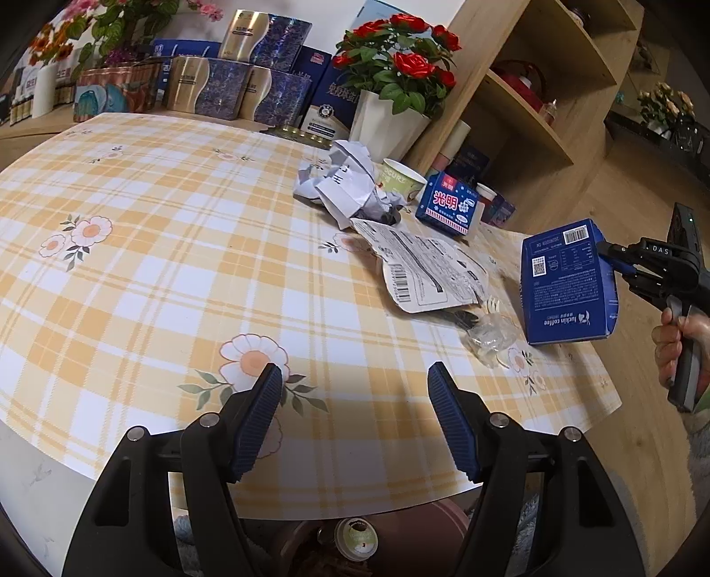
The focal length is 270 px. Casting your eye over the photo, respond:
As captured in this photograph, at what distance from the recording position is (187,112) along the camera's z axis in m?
0.51

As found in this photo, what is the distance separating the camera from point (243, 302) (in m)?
0.16

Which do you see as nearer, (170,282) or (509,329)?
(170,282)

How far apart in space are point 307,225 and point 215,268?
0.12m

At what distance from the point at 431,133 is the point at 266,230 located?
0.52 meters

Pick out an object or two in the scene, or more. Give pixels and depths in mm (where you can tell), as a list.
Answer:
- box (568, 284): 256 mm
- paper cup (400, 180): 404 mm
- brown bin (360, 539)
- small blue milk carton (451, 209): 399 mm
- flat printed wrapper (426, 275): 234 mm

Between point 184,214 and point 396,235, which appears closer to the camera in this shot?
point 184,214

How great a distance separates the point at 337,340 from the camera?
176 mm

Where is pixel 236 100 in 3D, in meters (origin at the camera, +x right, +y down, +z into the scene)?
(-0.301, -0.503, 0.528)

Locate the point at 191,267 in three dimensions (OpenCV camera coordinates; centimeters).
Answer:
(-11.0, -1.9, 16.2)

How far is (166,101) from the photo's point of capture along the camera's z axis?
1.571 feet

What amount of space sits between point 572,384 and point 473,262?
24.2 cm

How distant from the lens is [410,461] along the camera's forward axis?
133mm

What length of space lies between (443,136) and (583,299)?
1.497ft

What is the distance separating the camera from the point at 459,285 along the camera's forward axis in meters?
0.28

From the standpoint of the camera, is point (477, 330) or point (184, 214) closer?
point (184, 214)

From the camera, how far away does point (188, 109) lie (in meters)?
0.50

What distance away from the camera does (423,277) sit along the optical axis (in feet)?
0.75
